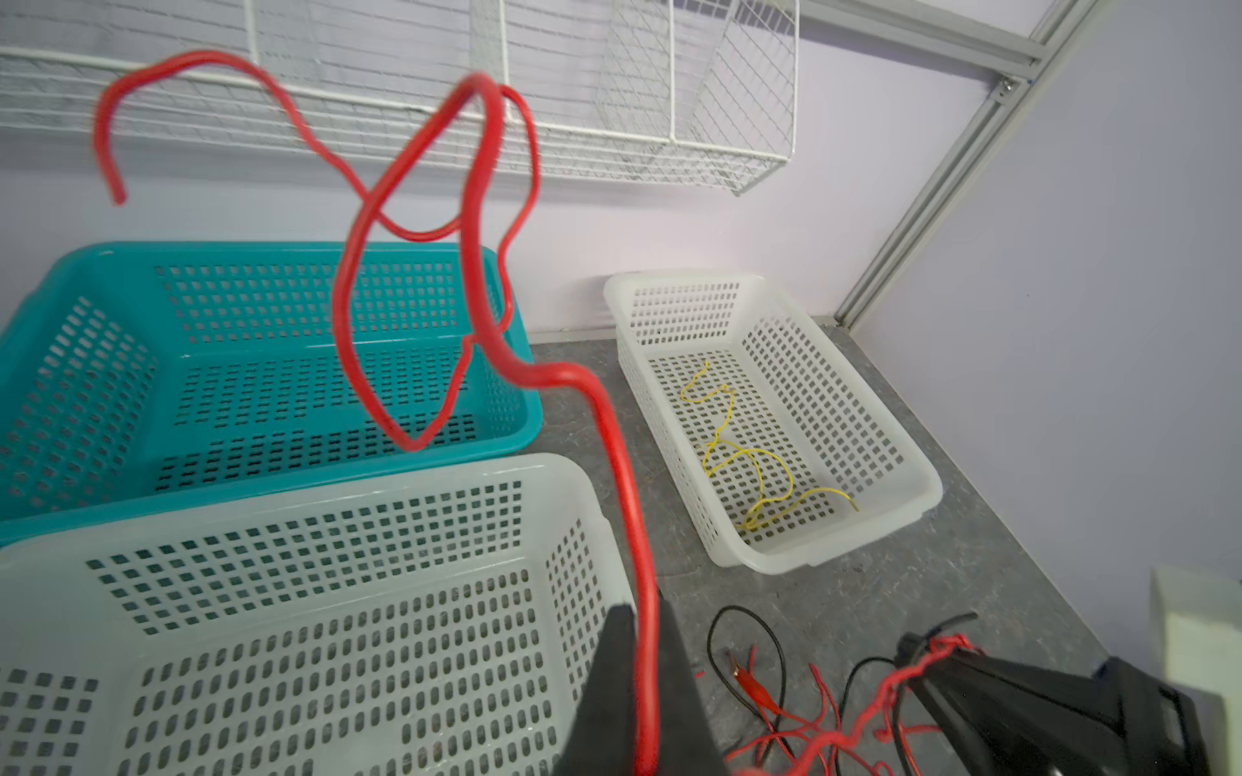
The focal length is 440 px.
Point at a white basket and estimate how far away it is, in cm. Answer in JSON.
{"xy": [808, 410], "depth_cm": 55.4}
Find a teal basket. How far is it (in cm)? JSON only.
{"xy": [178, 397], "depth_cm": 40.9}
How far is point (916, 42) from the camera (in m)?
0.449
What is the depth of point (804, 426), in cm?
55.7
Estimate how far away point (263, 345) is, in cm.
45.7
